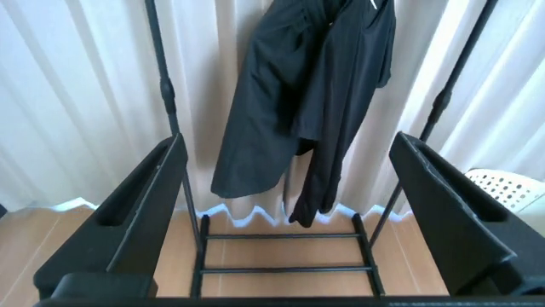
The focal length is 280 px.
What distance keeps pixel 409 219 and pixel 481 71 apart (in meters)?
0.890

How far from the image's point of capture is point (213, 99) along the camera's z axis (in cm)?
93.5

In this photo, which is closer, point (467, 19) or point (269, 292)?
point (467, 19)

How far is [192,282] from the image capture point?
112.3cm

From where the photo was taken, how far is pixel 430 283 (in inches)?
45.74

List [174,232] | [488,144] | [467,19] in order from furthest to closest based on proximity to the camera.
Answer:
[174,232] > [488,144] > [467,19]

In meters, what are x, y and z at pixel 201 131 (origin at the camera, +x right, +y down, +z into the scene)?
(-0.256, -0.075, 1.026)

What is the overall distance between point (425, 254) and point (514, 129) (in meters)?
0.647

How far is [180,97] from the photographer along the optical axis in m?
0.907

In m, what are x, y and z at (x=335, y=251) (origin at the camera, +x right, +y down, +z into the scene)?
(0.300, 0.455, 1.264)

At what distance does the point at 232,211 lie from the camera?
4.426ft

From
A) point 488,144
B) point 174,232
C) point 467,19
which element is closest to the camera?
point 467,19

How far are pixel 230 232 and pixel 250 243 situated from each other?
11.6cm

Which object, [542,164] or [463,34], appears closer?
[463,34]

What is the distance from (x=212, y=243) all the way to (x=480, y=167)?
1.185 m

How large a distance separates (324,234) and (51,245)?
48.81 inches

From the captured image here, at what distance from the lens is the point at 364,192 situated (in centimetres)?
121.5

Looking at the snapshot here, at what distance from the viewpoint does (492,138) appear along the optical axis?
1003mm

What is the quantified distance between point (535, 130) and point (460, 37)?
580 mm

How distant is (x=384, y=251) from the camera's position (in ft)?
4.163

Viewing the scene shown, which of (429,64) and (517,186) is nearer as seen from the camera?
(429,64)

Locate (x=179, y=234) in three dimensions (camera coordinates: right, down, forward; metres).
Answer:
(-0.430, 0.391, 1.298)

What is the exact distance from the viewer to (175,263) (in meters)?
1.186
